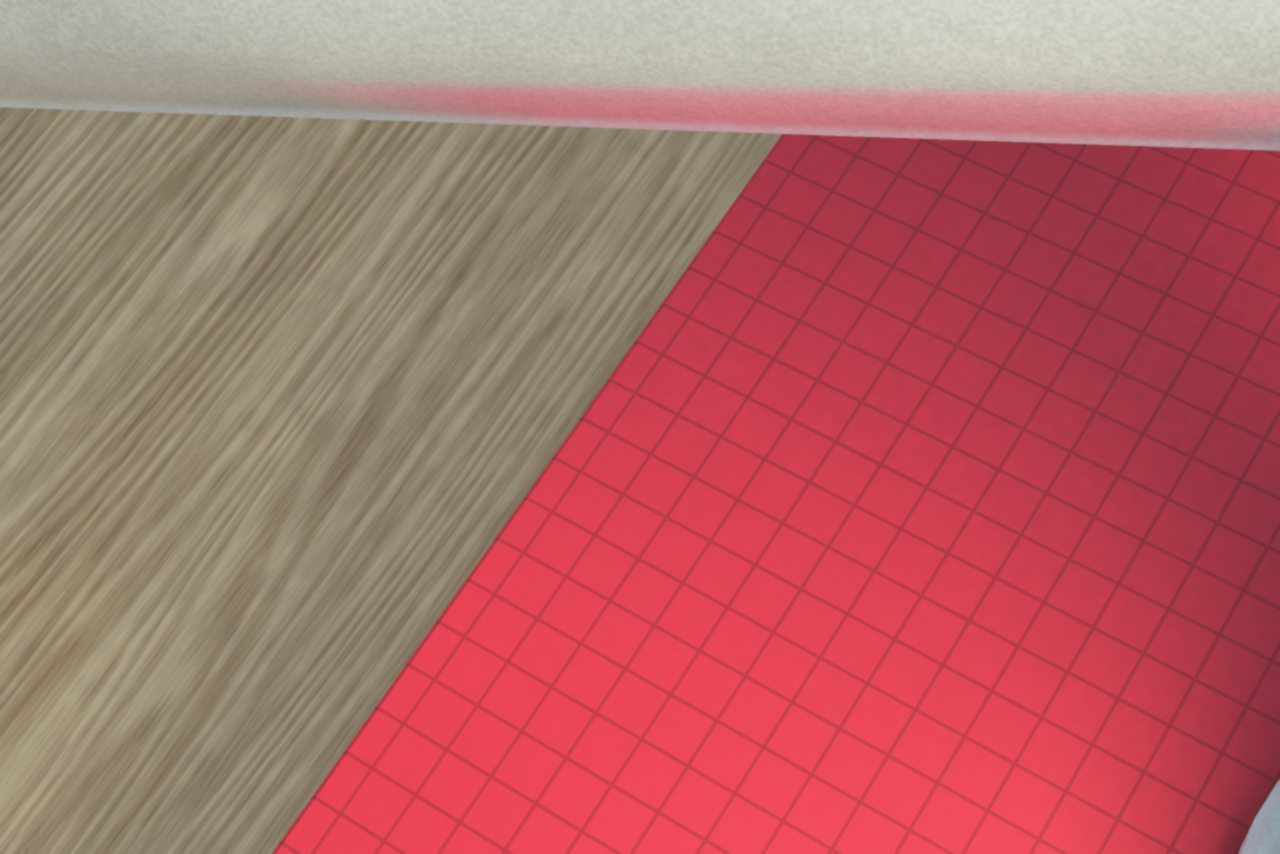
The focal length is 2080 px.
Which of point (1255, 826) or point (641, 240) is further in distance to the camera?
point (641, 240)

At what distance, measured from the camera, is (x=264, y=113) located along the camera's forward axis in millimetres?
244

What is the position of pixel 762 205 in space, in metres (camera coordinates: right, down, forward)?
(0.042, -0.075, 0.707)

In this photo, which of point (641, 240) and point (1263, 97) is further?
point (641, 240)

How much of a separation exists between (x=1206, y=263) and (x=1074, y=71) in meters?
0.501

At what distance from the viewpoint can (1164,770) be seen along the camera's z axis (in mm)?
601

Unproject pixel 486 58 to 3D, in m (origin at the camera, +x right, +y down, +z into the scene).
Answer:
(-0.016, -0.038, 0.217)

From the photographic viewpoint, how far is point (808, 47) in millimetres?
204

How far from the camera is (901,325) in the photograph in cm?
67.9

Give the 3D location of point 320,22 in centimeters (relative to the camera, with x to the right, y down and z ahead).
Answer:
(-3.4, -4.3, 21.9)

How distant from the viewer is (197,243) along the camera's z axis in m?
1.717

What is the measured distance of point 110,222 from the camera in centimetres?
173.7

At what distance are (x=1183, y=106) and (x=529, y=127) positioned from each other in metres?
1.554

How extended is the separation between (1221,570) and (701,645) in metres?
0.158

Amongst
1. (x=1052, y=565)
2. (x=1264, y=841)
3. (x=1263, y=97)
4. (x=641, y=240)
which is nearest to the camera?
(x=1263, y=97)

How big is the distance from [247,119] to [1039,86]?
162.9 cm

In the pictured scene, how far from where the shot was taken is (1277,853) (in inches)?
21.72

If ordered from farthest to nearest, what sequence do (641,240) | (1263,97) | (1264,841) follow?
(641,240)
(1264,841)
(1263,97)

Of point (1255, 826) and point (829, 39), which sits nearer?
point (829, 39)

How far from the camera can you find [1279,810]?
21.92 inches

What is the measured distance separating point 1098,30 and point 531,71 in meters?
0.060

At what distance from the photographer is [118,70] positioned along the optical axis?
238 mm
